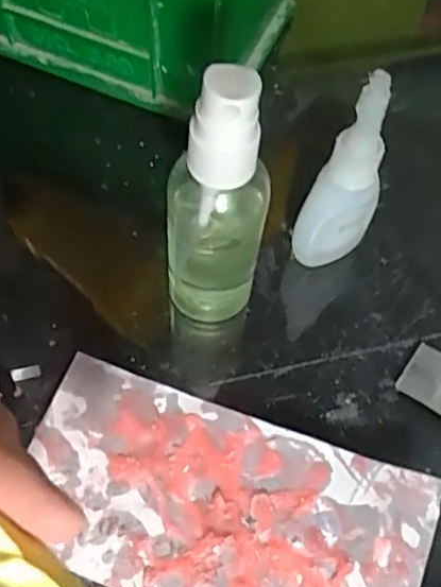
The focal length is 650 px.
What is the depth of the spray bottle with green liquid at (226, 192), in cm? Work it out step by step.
Opposite edges: (219, 63), (219, 322)
Physical size ≈ 8.8 cm
Size in the image = 322 - 63 = 259 px
Distance = focal length × physical size / size in the image = 650 × 8.8 / 259 = 22.1 cm
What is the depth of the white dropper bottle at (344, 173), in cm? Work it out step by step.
Opposite edges: (391, 78), (298, 263)
Physical size ≈ 7.8 cm
Size in the image = √((391 - 298)² + (263 - 78)²) = 207 px
Distance = focal length × physical size / size in the image = 650 × 7.8 / 207 = 24.5 cm
